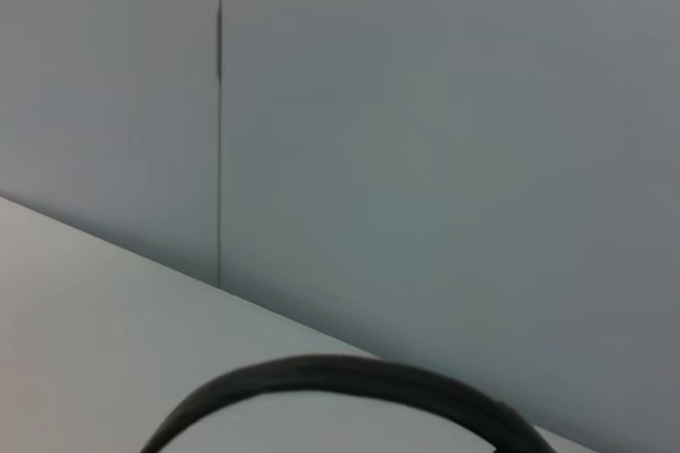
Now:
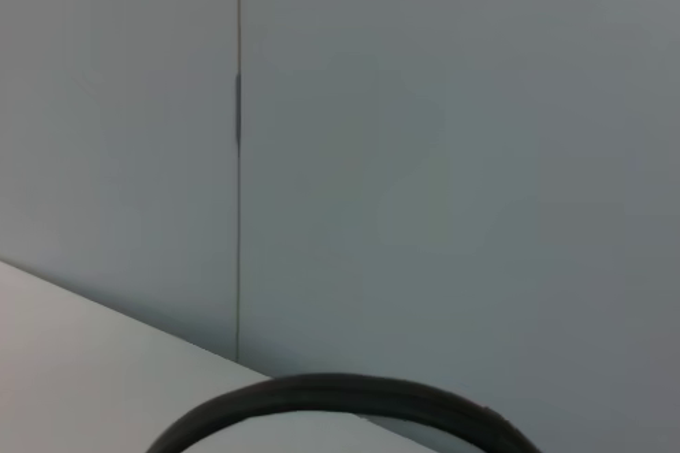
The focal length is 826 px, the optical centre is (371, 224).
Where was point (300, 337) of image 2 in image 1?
[277, 264]
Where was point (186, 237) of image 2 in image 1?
[170, 169]
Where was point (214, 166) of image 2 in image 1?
[196, 99]
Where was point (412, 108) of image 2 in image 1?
[383, 43]
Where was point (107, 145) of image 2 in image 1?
[93, 79]
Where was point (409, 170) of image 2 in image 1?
[380, 103]
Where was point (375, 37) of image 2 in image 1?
out of view
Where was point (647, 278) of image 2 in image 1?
[595, 204]
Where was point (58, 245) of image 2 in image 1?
[47, 177]
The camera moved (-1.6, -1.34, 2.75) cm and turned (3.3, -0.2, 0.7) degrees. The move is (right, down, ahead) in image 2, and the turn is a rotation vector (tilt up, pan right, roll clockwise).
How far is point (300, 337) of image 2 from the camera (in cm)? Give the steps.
Same point in image 1: (277, 264)
Lens distortion: small
Corrected for the turn = (277, 264) rotated by (-3.3, 0.2, -0.7) degrees = (280, 313)
Parallax in y = 313 − 337 = -24 px
Pixels from centre = 313 − 224 = 89 px
Depth = (focal length × move down − pixels from centre × move ahead) ÷ parallax = (826 × (-1.34) − 89 × 2.75) ÷ (-24) = (-1106.84 − 244.75) ÷ (-24) = -1351.59 ÷ (-24) = 56.3 cm
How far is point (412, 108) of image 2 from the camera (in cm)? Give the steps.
Same point in image 1: (383, 43)
Lens distortion: small
Corrected for the turn = (383, 43) rotated by (-3.3, 0.2, -0.7) degrees = (384, 92)
Parallax in x = 384 − 412 = -28 px
Pixels from centre = 384 − 371 = 13 px
Depth = (focal length × move right − pixels from centre × move ahead) ÷ parallax = (826 × (-1.6) − 13 × 2.75) ÷ (-28) = (-1321.6 − 35.75) ÷ (-28) = -1357.35 ÷ (-28) = 48.5 cm
